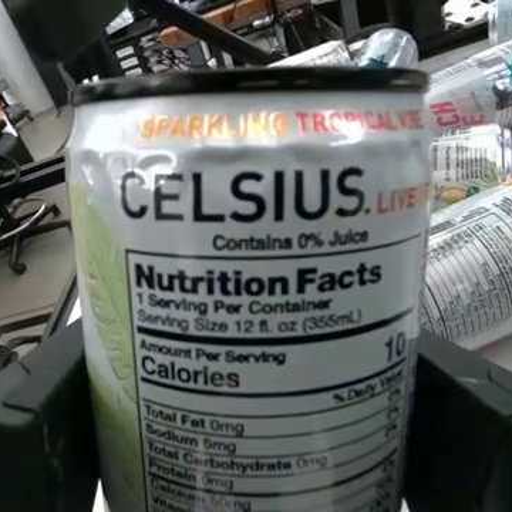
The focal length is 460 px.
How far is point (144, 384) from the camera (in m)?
0.064
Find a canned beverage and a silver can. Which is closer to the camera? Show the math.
Canned beverage: at (494, 90), depth ≈ 29.0 cm
Silver can: at (390, 47), depth ≈ 40.5 cm
Comparison: 29.0 < 40.5
Closer to the camera: canned beverage
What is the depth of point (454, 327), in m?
0.167
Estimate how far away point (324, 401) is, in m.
0.061
